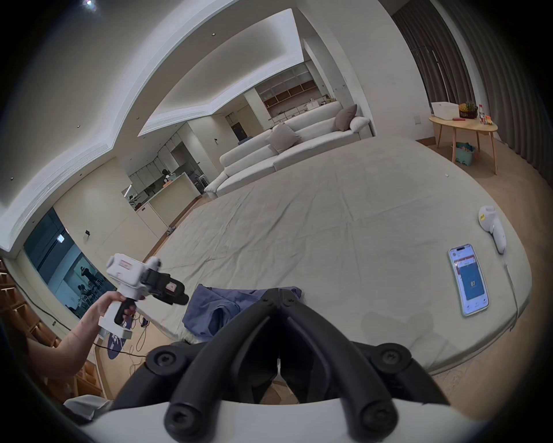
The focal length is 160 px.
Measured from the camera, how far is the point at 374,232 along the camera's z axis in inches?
14.71

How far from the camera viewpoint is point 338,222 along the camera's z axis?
46.6cm

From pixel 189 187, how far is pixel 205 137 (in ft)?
6.006

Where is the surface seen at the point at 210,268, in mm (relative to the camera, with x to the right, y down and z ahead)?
(-258, 185, 597)

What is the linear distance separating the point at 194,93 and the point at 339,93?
3510 mm

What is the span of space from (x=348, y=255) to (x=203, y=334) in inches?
17.37

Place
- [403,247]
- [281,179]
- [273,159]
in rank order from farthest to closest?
1. [273,159]
2. [281,179]
3. [403,247]

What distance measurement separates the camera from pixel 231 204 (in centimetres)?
107.7

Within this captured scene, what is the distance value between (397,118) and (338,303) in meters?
1.972

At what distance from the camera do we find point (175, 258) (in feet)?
2.803

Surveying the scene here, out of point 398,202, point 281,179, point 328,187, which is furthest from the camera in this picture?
point 281,179

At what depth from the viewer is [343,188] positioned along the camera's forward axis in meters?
0.592

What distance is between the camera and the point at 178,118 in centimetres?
355.9

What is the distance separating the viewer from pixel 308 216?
1.842 ft

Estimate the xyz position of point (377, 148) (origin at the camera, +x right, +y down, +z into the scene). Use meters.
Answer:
(0.546, -0.395, 0.722)

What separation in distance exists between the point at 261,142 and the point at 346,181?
2254mm

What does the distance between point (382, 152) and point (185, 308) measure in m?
1.097

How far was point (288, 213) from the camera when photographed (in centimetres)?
63.6

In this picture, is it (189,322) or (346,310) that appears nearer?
(346,310)

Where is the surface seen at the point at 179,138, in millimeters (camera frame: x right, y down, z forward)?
(-3259, -2812, 4450)

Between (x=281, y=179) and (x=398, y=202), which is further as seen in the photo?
(x=281, y=179)

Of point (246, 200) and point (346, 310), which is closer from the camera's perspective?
point (346, 310)

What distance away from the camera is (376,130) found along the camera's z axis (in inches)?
54.65
